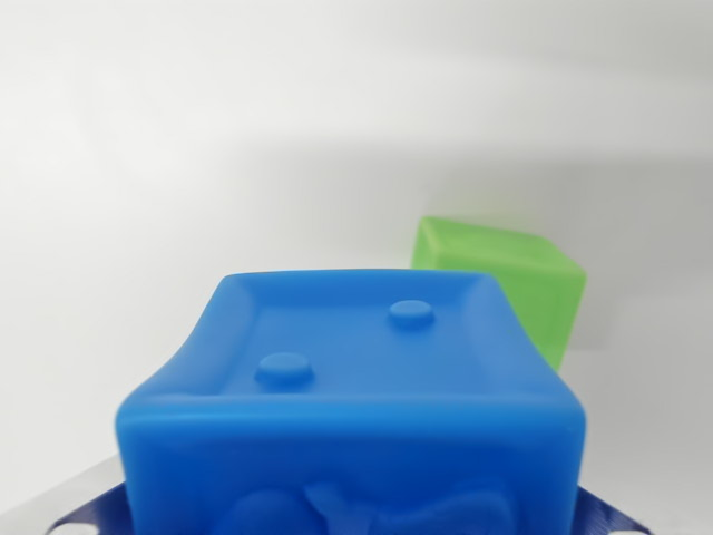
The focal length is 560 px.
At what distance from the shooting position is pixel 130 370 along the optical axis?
0.858 ft

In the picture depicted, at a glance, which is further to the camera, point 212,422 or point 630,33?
point 630,33

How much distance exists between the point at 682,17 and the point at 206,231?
209 millimetres

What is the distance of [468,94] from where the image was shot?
0.227m

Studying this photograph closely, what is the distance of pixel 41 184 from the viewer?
23.8cm

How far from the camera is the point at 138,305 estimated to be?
25.3 centimetres

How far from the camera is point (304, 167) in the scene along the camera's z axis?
0.235 metres

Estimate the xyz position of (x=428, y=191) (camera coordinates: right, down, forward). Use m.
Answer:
(0.027, -0.033, 0.238)

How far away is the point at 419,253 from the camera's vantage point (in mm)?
230

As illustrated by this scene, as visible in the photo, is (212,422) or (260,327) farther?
(260,327)

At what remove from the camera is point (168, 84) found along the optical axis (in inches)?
8.91

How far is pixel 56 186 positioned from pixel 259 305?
0.595 feet

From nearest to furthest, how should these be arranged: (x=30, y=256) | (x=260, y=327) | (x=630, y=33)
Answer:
1. (x=260, y=327)
2. (x=630, y=33)
3. (x=30, y=256)

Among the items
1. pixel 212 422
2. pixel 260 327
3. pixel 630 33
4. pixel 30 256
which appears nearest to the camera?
pixel 212 422

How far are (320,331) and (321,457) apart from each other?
0.082 feet

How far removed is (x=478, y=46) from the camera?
0.729ft

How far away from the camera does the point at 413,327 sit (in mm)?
93

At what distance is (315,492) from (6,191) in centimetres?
22.8

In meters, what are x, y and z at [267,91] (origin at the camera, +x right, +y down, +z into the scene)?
(-0.039, -0.071, 0.227)

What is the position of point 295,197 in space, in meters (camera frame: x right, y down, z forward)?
(-0.030, -0.030, 0.239)

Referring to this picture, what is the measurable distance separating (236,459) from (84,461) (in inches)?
9.70

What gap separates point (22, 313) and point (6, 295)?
1.0 cm

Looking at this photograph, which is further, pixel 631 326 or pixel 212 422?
pixel 631 326
